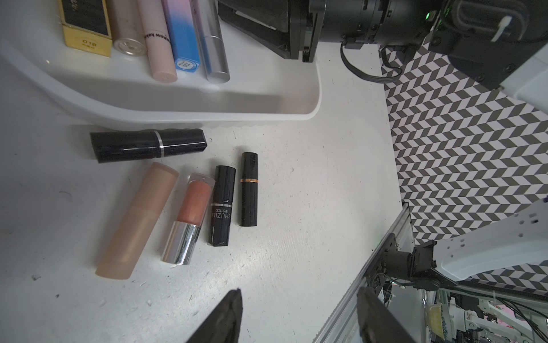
Depth to pixel [453, 145], please.
A. 105.0 centimeters
B. 187.2 centimeters
C. 58.9 centimeters
Answer: C.
Depth to pixel [177, 290], please.
A. 10.7 centimeters
B. 29.7 centimeters
C. 17.8 centimeters
Answer: C.
Depth to pixel [170, 280], please.
A. 17.5 centimeters
B. 12.3 centimeters
Answer: A.
Depth to pixel [434, 167], please.
A. 42.2 centimeters
B. 63.6 centimeters
Answer: B.
Depth to pixel [229, 16], please.
A. 39.6 centimeters
B. 10.7 centimeters
C. 20.6 centimeters
Answer: C.
Depth to pixel [392, 280], please.
A. 46.4 centimeters
B. 221.7 centimeters
C. 101.4 centimeters
Answer: A.
Pixel [365, 287] — depth?
A. 87.5 centimeters
B. 42.8 centimeters
Answer: B.
How far is pixel [434, 167] from pixel [365, 287]?
A. 45.9 centimeters
B. 92.4 centimeters
Answer: A.
